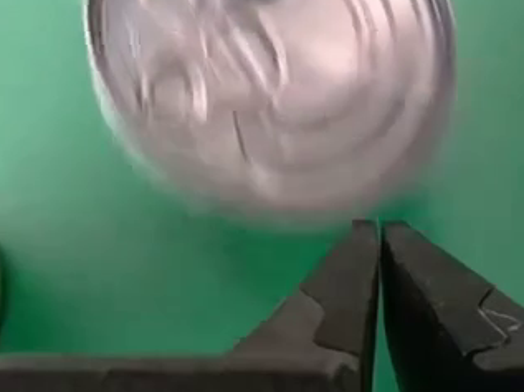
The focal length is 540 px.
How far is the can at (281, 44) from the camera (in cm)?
12.3
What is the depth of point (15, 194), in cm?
17.9
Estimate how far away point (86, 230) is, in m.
0.17
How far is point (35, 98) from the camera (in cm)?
20.5
